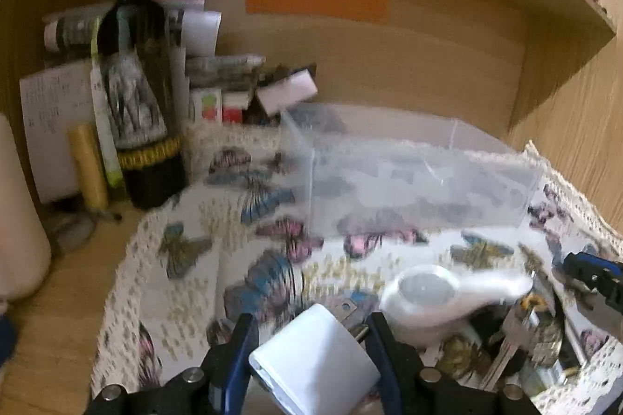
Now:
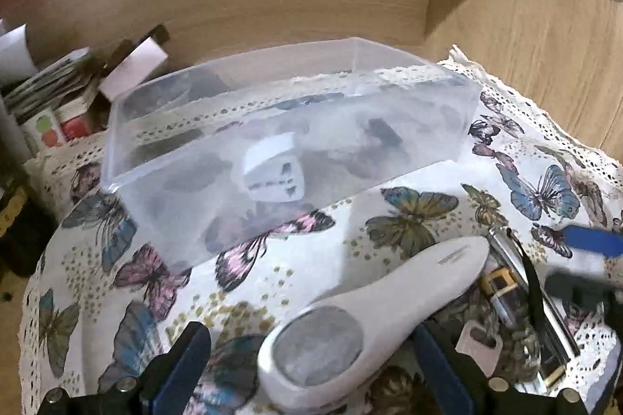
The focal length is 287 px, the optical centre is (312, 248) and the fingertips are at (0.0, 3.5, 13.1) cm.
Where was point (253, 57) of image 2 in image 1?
[380, 114]
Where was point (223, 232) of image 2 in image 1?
[351, 225]
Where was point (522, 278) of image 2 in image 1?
[551, 307]
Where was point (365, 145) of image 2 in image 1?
[453, 200]
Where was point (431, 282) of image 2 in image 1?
[494, 285]
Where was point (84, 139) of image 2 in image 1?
[238, 126]
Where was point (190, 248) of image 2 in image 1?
[326, 227]
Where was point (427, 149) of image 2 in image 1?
[497, 215]
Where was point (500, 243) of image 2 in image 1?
[539, 284]
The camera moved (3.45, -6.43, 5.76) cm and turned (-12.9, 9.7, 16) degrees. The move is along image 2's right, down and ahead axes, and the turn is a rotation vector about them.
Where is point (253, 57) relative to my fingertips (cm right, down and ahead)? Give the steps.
Same point in image 1: (380, 114)
Lens distortion: too large to triangulate
Depth ≈ 22.3 cm
Right of the camera ≈ -5.6 cm
Down from the camera ≈ -18.1 cm
From the fingertips = (right, down, depth) - fingertips = (-5.6, -18.1, 22.3) - (0.0, 3.5, 13.1) = (-5.6, -21.6, 9.2) cm
Between the fingers? no
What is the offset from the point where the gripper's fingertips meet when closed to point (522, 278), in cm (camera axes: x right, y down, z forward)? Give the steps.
Same point in image 1: (551, 307)
Lens distortion: too large to triangulate
Depth ≈ 13.9 cm
Right of the camera ≈ 12.7 cm
Down from the camera ≈ 1.8 cm
From the fingertips = (right, down, depth) - fingertips = (12.7, 1.8, 13.9) - (0.0, 3.5, 13.1) = (12.7, -1.7, 0.8) cm
Between the fingers? no
